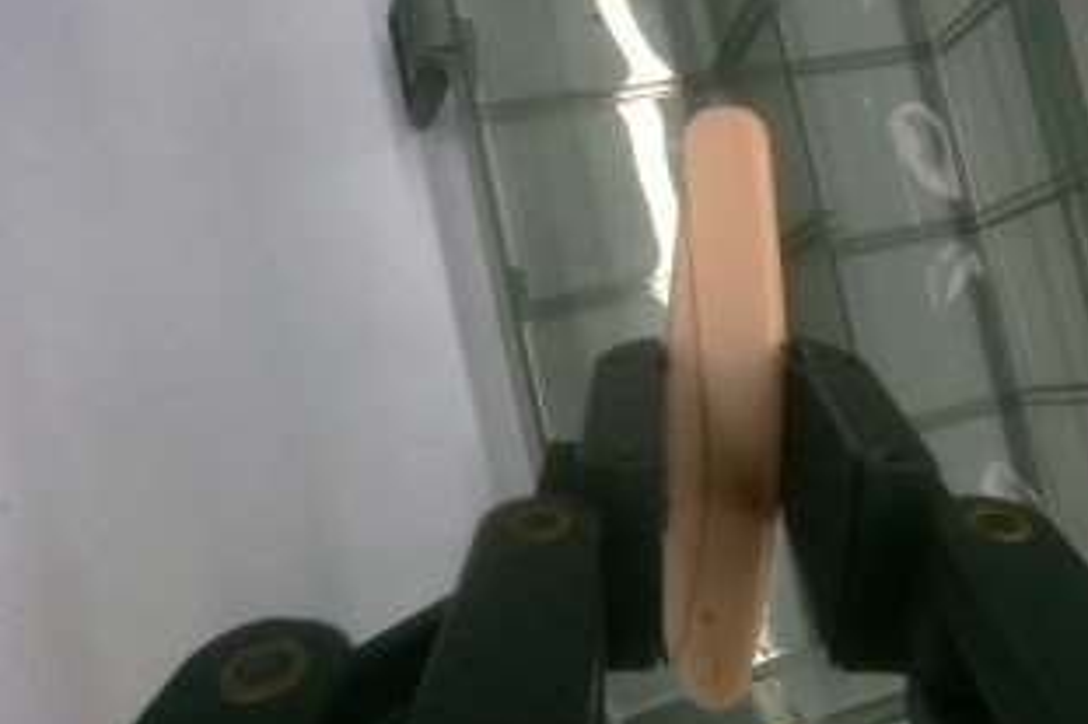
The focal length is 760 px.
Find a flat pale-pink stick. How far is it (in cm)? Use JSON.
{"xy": [718, 389], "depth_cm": 8.4}
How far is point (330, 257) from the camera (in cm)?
17.3
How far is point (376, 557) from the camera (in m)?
0.169
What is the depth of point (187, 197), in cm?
16.9
